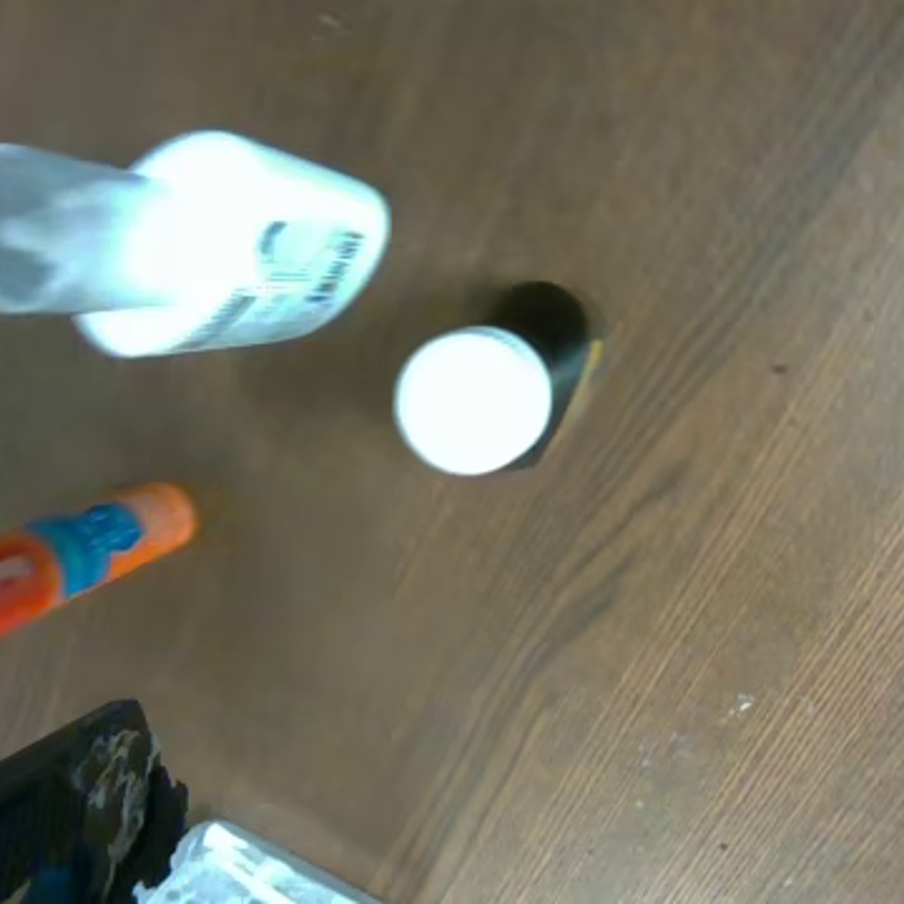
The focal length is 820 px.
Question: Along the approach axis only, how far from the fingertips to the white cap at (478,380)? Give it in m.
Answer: Around 0.084 metres to go.

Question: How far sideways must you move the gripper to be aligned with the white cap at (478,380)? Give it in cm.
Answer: That's 1.4 centimetres to the left.

